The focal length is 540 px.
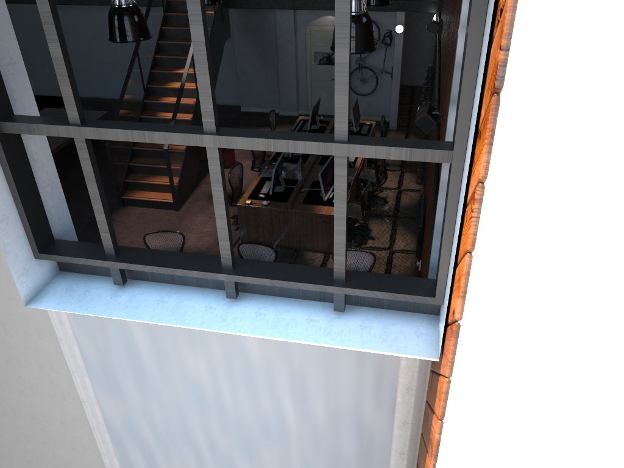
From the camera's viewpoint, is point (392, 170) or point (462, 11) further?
point (392, 170)

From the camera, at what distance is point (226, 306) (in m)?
3.08

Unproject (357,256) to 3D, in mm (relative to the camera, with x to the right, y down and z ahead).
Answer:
(610, 307, 7261)

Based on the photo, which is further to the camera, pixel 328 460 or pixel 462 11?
pixel 328 460

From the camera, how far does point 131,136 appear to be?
8.55 ft

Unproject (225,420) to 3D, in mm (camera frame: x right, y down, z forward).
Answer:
(-689, 1481, 4285)

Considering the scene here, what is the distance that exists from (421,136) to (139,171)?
5.54 metres

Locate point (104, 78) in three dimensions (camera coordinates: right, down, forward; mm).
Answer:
(-5938, -4456, 15466)

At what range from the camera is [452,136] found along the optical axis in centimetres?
267

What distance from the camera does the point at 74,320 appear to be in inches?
157

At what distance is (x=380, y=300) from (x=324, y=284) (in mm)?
373

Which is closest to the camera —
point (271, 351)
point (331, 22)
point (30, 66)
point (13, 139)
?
point (13, 139)

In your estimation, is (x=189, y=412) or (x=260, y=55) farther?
(x=260, y=55)

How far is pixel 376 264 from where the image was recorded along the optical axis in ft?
28.6

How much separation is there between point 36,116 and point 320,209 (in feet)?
20.2

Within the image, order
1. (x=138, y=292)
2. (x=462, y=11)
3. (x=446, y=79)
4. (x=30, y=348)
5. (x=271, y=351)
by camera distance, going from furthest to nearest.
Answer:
(x=446, y=79)
(x=30, y=348)
(x=271, y=351)
(x=138, y=292)
(x=462, y=11)

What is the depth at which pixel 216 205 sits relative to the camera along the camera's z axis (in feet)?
9.04

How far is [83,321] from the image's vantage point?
3981 mm

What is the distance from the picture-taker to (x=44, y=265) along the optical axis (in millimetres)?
3249

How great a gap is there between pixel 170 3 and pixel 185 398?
32.1 feet

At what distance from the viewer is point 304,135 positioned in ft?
8.18

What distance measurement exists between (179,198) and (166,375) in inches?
258

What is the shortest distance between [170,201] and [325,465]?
22.6 ft
